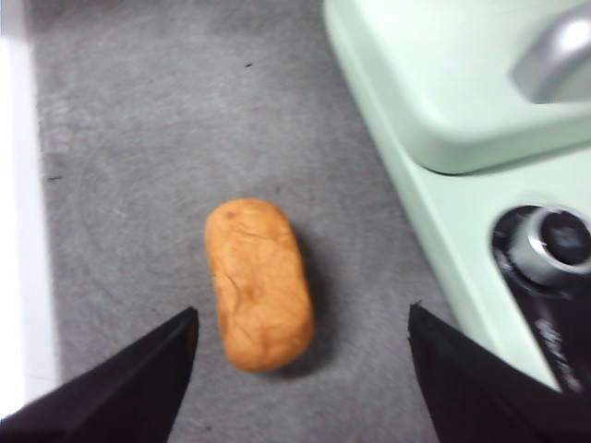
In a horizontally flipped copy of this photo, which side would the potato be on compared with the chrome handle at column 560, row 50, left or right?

Right

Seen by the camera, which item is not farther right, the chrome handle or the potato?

The potato

